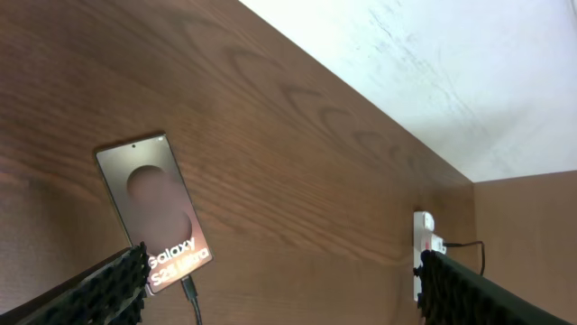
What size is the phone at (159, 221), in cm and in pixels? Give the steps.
Physical span ≈ 16.2 cm
Opposite edges: (128, 142), (182, 277)
Span in the image = sqrt((182 - 128)^2 + (277 - 142)^2) = 145 px
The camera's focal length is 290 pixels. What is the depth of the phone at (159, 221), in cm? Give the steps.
Depth = focal length * physical span / span in the image = 290 * 16.2 / 145 = 32.4 cm
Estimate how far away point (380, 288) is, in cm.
59.0
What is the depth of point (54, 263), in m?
0.266
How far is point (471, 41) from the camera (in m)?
0.485
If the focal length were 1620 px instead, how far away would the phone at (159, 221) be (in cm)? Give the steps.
Depth = focal length * physical span / span in the image = 1620 * 16.2 / 145 = 181.0 cm
